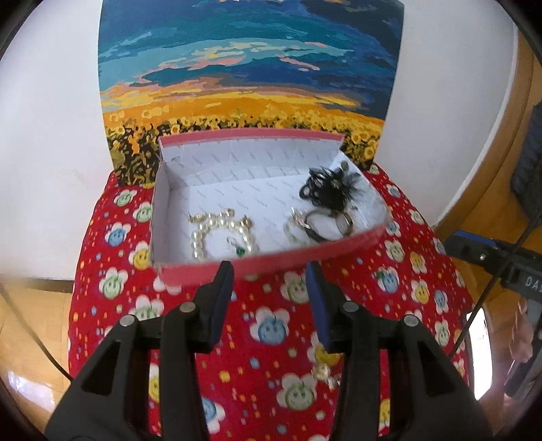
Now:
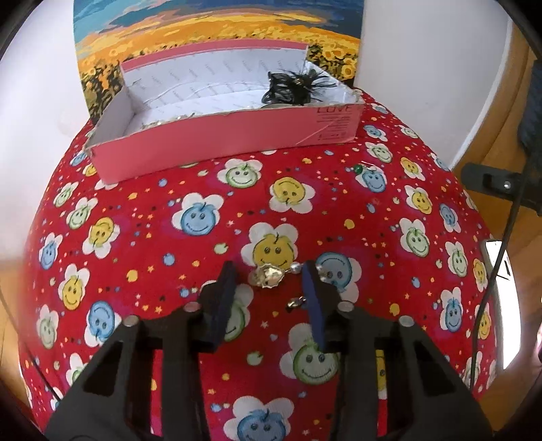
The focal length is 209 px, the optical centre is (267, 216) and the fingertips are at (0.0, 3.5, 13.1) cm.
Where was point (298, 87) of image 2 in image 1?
[335, 191]
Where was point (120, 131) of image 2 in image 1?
[163, 217]
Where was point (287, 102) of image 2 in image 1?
[325, 204]
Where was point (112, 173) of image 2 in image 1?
[174, 280]
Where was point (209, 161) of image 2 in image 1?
[270, 275]
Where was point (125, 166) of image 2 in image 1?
[191, 278]
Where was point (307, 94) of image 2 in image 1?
[342, 198]
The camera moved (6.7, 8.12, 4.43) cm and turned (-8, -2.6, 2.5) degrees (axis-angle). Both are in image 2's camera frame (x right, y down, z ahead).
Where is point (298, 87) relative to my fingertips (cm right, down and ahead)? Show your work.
Same point in image 1: (335, 191)
Lens distortion: too large to triangulate
Estimated depth: about 21.7 cm
Right of the camera: about 3.8 cm
Down from the camera: about -15.7 cm
From the fingertips = (right, down, depth) - fingertips = (3.8, -15.7, 21.7) - (0.0, 3.5, 13.1) = (3.8, -19.2, 8.6) cm
Between the fingers? no
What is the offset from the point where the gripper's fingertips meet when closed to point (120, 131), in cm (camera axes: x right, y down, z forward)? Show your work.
Same point in image 1: (163, 217)
Lens distortion: too large to triangulate
Estimated depth: about 19.9 cm
Right of the camera: about -18.7 cm
Down from the camera: about -10.8 cm
From the fingertips = (right, down, depth) - fingertips = (-18.7, -10.8, 19.9) - (0.0, 3.5, 13.1) = (-18.7, -14.3, 6.8) cm
Between the fingers? no
